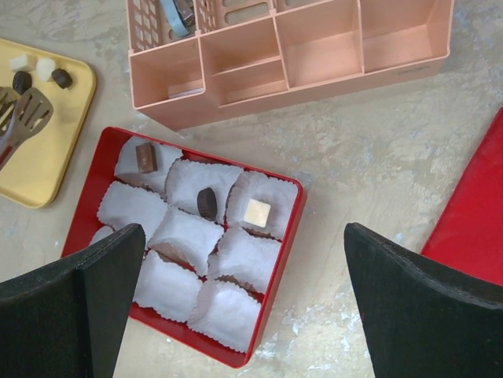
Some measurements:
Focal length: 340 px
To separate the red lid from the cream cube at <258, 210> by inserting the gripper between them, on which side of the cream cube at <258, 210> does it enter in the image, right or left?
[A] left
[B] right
B
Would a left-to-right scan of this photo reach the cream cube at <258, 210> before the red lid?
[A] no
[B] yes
B
